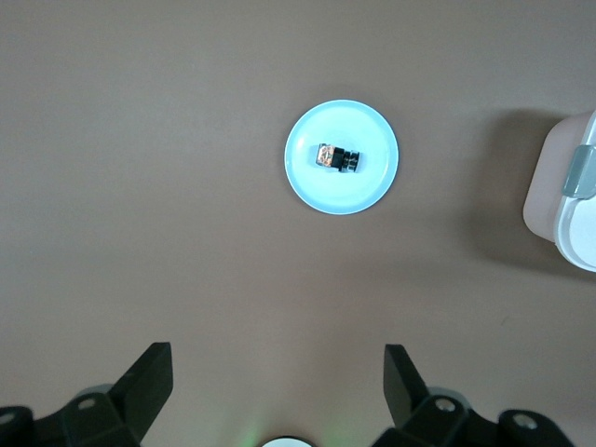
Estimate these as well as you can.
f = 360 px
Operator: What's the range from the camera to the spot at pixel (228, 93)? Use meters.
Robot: Around 0.603 meters
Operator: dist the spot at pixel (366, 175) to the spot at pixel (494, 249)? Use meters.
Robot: Around 0.256 meters
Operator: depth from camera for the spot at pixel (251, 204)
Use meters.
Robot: Around 0.634 meters
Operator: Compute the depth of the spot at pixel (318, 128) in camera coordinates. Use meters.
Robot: Around 0.596 meters
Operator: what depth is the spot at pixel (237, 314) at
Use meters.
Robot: Around 0.673 meters
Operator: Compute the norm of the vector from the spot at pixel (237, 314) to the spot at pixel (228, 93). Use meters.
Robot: Around 0.393 meters
